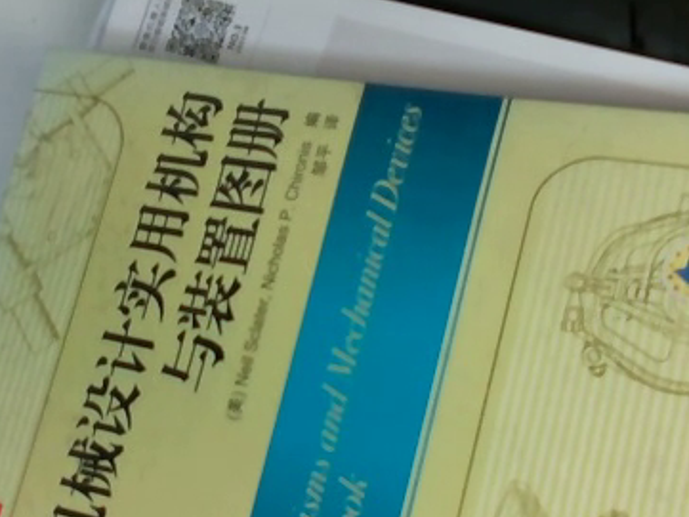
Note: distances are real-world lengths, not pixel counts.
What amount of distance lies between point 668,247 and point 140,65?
17.6 cm

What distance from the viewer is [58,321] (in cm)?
35.9

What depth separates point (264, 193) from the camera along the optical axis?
1.179 feet

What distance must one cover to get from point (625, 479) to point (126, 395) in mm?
146

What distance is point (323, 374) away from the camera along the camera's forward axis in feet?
1.099

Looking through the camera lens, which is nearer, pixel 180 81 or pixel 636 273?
pixel 636 273

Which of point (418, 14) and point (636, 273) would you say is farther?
point (418, 14)

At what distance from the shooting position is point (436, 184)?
0.348 m

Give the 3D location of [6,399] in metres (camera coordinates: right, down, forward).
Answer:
(-0.105, 0.044, 0.354)

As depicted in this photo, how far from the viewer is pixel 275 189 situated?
0.359 m

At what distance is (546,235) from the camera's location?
334 millimetres

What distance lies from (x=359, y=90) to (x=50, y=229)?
0.108 m

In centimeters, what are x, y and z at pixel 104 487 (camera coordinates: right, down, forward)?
(-7.2, 6.8, 33.7)

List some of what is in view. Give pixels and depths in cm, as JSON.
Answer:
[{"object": "yellow-green book", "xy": [308, 395], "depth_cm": 33.4}]

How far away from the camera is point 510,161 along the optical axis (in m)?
0.344

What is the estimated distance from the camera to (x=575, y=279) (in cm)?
32.7

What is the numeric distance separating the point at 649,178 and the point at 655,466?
8.1cm
